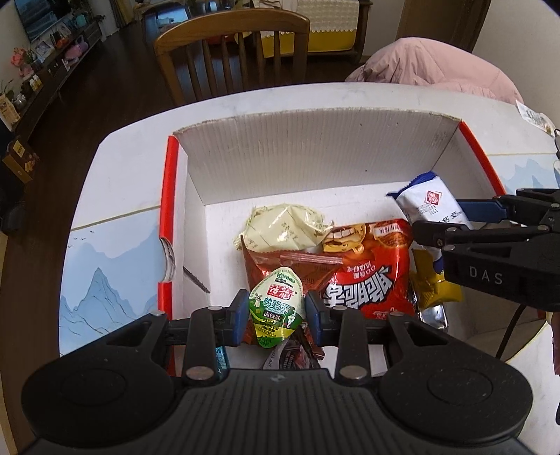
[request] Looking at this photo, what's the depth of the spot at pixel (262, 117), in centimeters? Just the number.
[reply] 19.2
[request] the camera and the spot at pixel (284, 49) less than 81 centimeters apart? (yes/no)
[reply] no
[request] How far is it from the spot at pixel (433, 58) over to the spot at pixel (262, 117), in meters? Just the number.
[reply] 0.639
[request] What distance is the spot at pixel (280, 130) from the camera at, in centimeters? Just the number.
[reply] 20.6
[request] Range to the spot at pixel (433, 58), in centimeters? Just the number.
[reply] 48.8
